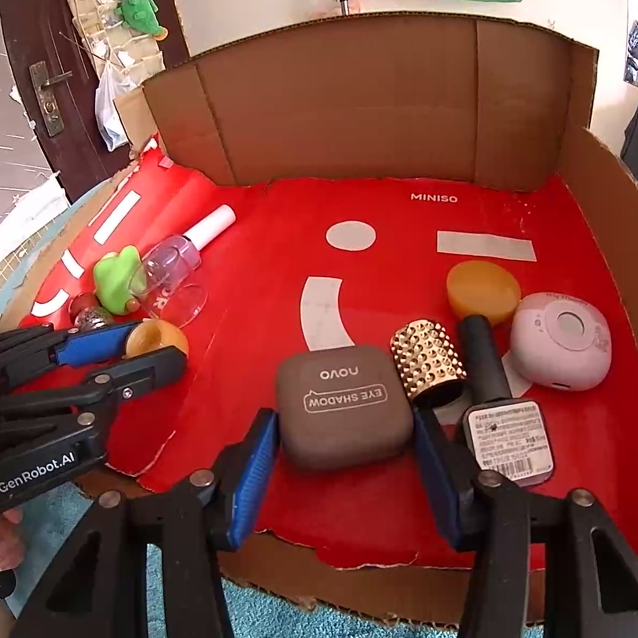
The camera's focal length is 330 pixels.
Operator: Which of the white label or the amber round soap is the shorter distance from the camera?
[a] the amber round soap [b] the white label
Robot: [b] the white label
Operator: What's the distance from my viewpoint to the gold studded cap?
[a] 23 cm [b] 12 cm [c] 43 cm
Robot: [b] 12 cm
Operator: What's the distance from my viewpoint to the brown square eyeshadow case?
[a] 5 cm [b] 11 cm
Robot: [b] 11 cm
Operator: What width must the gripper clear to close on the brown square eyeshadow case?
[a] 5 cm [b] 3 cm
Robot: [a] 5 cm
